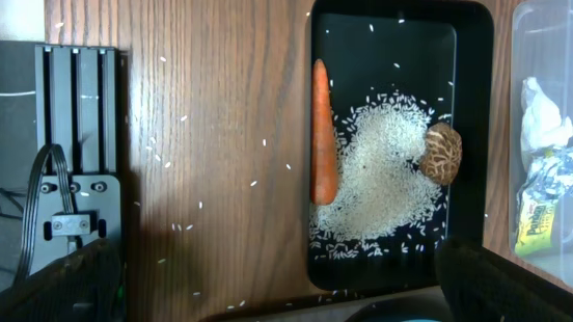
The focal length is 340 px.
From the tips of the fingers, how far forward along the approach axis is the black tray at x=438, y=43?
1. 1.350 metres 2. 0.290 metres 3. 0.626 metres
2.

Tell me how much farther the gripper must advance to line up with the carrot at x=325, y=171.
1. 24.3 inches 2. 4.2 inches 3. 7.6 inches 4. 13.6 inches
3.

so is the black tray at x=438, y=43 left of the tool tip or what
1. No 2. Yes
1.

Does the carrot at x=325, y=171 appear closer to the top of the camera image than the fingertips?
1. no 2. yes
2.

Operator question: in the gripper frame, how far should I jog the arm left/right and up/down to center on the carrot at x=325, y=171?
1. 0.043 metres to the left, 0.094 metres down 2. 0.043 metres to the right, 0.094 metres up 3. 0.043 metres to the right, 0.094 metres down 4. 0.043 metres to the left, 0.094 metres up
3.

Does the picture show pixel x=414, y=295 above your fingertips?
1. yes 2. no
2.

